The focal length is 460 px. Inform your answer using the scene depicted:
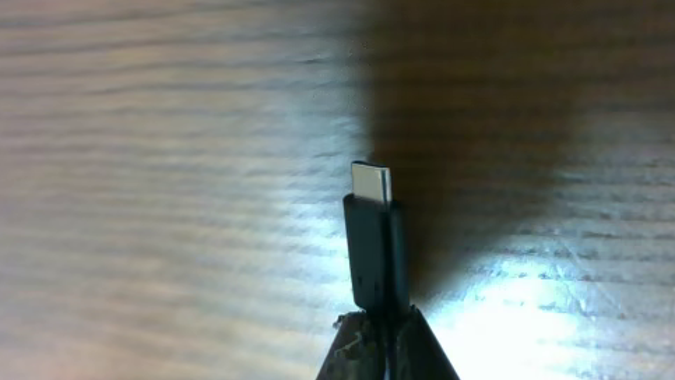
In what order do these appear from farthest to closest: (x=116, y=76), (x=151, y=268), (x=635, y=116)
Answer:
(x=151, y=268) → (x=116, y=76) → (x=635, y=116)

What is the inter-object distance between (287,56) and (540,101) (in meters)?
0.044

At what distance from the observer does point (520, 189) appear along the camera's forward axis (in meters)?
0.080

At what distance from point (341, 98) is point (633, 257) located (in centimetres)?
6.1

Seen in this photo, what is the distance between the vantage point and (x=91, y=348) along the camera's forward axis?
0.147 meters

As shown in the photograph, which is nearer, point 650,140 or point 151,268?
point 650,140

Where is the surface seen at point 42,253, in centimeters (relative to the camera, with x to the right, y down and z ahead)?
(-8.1, 1.8, 13.1)

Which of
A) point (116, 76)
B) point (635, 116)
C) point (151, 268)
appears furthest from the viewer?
point (151, 268)

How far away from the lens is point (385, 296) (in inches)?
3.49

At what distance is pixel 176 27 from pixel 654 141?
0.281 feet

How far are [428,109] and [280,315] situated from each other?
6.5 centimetres

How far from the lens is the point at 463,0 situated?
69 mm

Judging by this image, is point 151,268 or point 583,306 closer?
point 583,306

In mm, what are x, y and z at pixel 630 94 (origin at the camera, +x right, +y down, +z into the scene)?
(46, -15, 67)

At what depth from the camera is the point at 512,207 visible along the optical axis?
0.271 feet

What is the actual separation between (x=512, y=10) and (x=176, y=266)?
0.096 metres

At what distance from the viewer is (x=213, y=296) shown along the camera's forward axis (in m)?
0.119

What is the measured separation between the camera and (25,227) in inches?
5.02

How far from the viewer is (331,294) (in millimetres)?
106

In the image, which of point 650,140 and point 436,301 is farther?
point 436,301

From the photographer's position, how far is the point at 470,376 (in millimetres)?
106

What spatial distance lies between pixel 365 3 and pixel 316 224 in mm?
46

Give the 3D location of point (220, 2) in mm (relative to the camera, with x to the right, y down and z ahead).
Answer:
(-21, -33, 81)
